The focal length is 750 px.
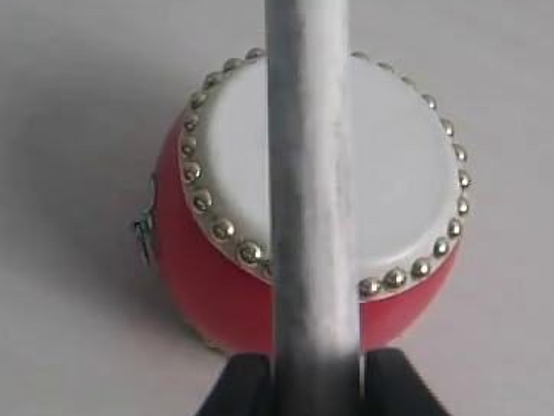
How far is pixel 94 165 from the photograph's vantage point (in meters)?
0.393

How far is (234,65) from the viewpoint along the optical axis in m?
0.311

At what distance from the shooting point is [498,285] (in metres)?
0.406

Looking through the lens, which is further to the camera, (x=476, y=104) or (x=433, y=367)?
(x=476, y=104)

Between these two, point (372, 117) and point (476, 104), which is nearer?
point (372, 117)

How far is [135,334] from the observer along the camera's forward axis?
35.3 centimetres

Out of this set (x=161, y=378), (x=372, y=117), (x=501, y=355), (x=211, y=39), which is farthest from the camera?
(x=211, y=39)

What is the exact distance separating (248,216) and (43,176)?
0.156 metres

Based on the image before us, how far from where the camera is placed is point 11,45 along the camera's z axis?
0.420 m

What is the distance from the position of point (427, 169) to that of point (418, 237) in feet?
0.104

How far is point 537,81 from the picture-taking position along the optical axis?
491mm

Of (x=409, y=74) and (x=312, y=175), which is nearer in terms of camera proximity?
(x=312, y=175)

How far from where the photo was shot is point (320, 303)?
107 mm

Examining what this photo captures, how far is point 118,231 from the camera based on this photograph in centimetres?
37.7

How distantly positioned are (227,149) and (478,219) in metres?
0.196

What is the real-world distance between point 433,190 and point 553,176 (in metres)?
0.194

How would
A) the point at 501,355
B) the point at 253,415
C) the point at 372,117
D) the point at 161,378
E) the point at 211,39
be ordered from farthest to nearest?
1. the point at 211,39
2. the point at 501,355
3. the point at 161,378
4. the point at 372,117
5. the point at 253,415

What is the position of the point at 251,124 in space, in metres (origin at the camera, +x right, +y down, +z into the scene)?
(-0.010, -0.032, 0.292)

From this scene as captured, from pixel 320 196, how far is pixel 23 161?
309 millimetres

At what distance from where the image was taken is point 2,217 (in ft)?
1.211

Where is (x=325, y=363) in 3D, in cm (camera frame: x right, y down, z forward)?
(0.7, 2.2, 10.6)

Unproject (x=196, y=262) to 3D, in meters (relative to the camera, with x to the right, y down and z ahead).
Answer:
(-0.031, 0.021, 0.291)

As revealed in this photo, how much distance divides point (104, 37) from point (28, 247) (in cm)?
13.8
